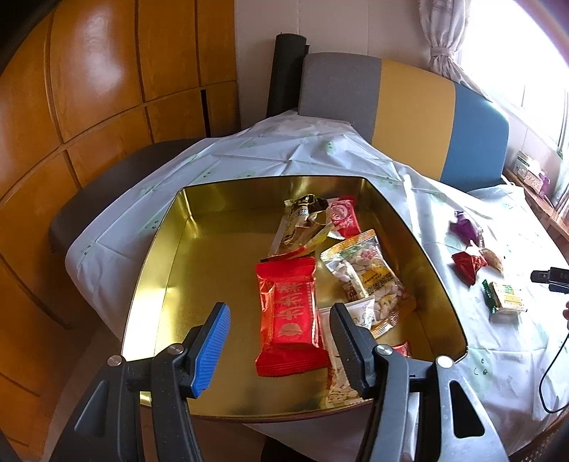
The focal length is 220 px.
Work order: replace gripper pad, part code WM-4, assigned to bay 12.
> How distant is the gold tin at (x=167, y=270) from the surface at (x=358, y=279), in cm? Digits only.
20.5
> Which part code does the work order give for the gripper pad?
The work order gives part code WM-4.
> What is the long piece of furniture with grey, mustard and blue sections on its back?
It is a bed with a padded headboard.
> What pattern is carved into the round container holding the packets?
The container holding the packets is rectangular with rounded corners, not round, and its inside looks plain.
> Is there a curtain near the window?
Yes, there is.
> In this picture, how far from the camera is the surface at (x=239, y=201), in cm? Digits only.
30.4
> Looking at this photo, what's the depth of the gold tin at (x=167, y=270), in cm? Digits only.
22.8
> Guess how far the surface at (x=254, y=118) is from the lens. (in cm) Digits only.
127.5
